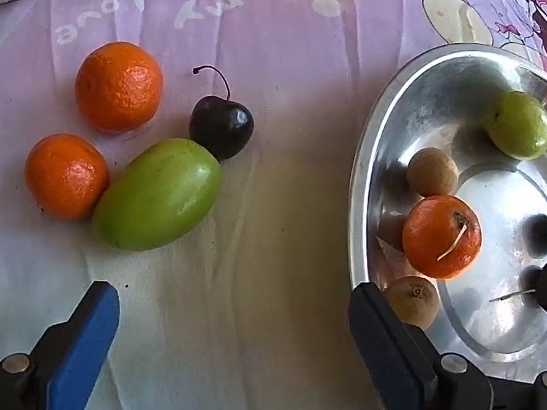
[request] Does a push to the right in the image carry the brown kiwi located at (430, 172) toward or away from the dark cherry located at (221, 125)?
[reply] Away from.
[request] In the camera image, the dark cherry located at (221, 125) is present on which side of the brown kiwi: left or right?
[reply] Left.
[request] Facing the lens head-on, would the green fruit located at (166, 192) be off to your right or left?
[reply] Right.
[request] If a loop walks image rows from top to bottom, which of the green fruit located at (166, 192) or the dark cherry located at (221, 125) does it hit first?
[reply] The dark cherry.
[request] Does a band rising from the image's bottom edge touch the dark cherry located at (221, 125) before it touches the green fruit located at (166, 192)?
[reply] No.
